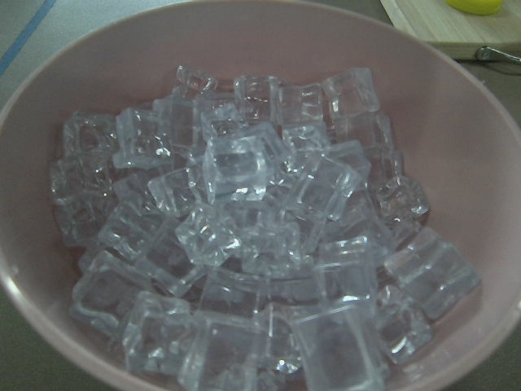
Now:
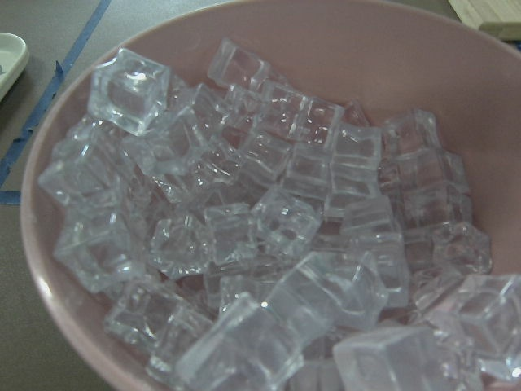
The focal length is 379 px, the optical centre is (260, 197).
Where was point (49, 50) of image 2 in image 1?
out of view
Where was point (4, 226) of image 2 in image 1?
out of view
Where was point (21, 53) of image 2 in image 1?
out of view
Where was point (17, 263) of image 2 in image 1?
out of view
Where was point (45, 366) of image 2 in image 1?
out of view
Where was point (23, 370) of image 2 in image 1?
out of view
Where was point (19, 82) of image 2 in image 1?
out of view
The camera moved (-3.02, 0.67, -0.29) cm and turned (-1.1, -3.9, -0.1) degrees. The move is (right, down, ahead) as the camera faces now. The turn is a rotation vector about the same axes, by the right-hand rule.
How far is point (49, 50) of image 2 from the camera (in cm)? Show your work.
Same point in image 1: out of view, so can't triangulate
Estimated depth ≈ 33.0 cm
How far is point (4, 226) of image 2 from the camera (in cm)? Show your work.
Same point in image 1: out of view, so can't triangulate
Estimated depth ≈ 22.5 cm
